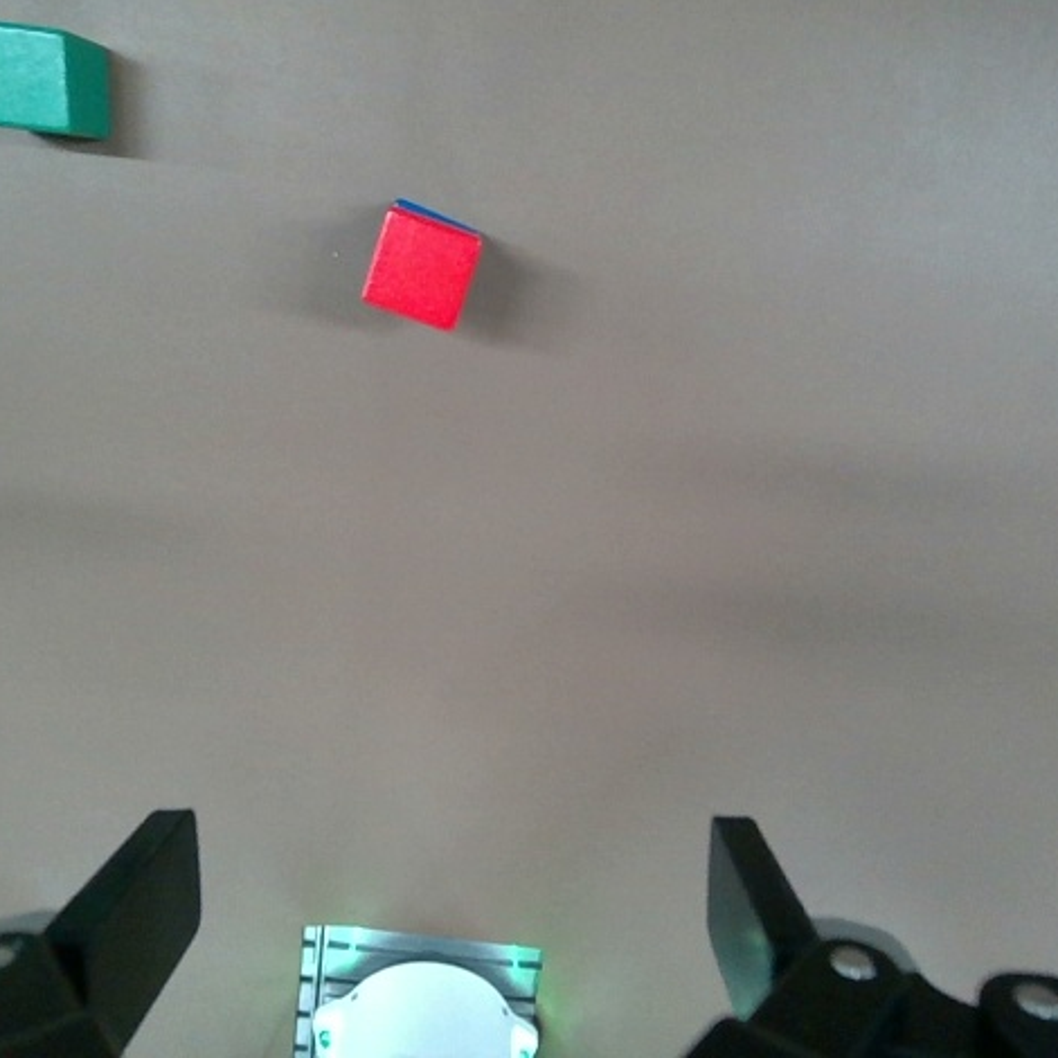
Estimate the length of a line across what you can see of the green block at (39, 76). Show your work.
Physical span: about 5.2 cm
Edges: (33, 132), (45, 27)
Span in the image = sqrt((45 - 33)^2 + (132 - 27)^2) = 106 px
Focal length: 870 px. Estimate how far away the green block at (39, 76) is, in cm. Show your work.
Distance from the camera = focal length * physical span / span in the image = 870 * 5.2 / 106 = 42.7 cm
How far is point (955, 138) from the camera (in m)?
0.512
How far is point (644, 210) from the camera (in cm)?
52.3
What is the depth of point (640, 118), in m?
0.506
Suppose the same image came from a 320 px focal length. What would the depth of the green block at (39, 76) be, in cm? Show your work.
Distance from the camera = focal length * physical span / span in the image = 320 * 5.2 / 106 = 15.7 cm
